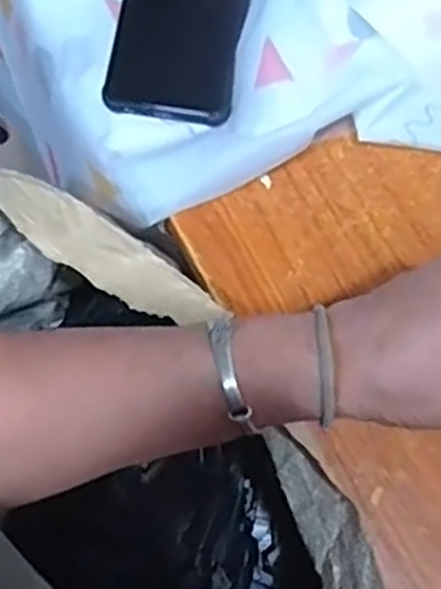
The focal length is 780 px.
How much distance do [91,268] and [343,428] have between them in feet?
0.51

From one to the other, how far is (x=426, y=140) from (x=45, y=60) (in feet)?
0.79

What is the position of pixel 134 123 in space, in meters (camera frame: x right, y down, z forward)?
(-0.049, -0.099, 0.478)

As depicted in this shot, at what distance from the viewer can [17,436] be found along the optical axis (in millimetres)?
300

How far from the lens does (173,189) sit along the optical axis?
45.6 centimetres

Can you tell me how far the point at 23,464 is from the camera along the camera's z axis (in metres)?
0.30

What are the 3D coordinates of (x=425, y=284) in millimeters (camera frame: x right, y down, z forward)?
(76, -3, 284)

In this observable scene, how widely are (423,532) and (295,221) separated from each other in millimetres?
187

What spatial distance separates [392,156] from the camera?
0.46 metres

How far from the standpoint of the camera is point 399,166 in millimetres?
458

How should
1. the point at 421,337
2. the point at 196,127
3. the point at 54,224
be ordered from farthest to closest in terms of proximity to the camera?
1. the point at 196,127
2. the point at 54,224
3. the point at 421,337

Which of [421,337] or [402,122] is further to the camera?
[402,122]

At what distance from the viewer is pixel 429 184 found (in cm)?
45.2

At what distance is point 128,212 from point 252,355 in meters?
0.20

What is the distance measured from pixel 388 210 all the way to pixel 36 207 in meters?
0.20

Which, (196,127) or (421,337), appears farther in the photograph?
(196,127)

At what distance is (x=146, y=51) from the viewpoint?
0.49 metres

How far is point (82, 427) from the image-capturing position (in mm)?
299

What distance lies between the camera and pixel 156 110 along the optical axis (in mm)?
478

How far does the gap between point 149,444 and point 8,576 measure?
22.0 centimetres

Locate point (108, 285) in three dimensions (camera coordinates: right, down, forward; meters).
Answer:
(-0.056, -0.003, 0.399)

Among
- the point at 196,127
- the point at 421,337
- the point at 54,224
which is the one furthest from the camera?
the point at 196,127
